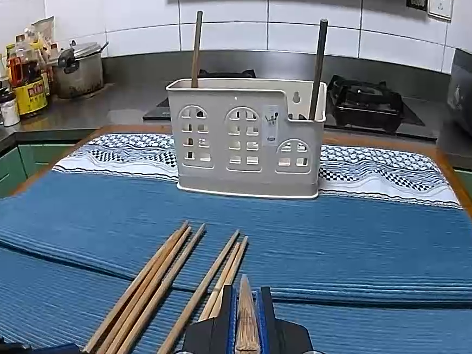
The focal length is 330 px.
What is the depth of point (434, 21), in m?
0.90
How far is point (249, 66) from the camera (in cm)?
111.6
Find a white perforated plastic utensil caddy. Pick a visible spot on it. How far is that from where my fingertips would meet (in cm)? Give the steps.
Where the fingertips would meet: at (244, 305), depth ≈ 12.9 cm
White perforated plastic utensil caddy: at (244, 136), depth ≈ 39.4 cm
Ahead = object depth - fingertip depth = 39.4 - 12.9 = 26.5 cm
Right of the fingertips ≈ 0.2 cm
Down from the fingertips ≈ -12.9 cm
Distance = √(ahead² + right² + down²) = √(26.5² + 0.2² + (-12.9)²) = 29.5 cm
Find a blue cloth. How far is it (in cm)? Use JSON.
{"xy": [334, 249], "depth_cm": 34.5}
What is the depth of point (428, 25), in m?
0.91
